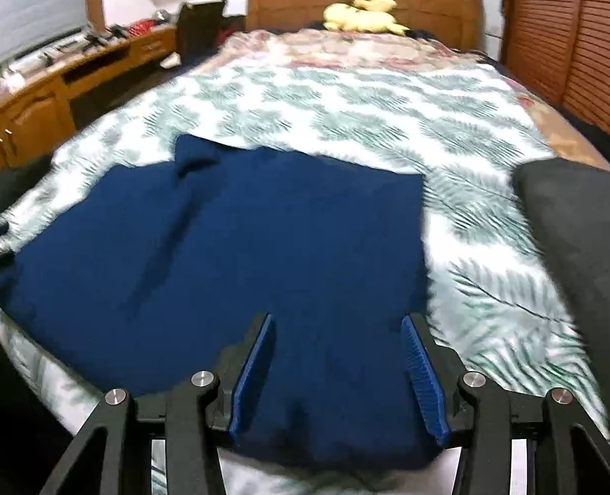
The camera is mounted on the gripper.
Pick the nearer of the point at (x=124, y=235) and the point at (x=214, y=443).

the point at (x=214, y=443)

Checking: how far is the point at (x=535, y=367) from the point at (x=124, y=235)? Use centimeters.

39.0 centimeters

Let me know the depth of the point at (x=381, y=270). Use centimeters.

24.9 centimeters

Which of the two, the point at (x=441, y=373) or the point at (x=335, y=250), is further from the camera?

the point at (x=335, y=250)

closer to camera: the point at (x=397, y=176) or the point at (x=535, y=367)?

the point at (x=535, y=367)

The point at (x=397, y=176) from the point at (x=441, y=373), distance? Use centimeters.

31.0 centimeters

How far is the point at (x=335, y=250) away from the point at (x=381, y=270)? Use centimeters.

4.3 centimeters

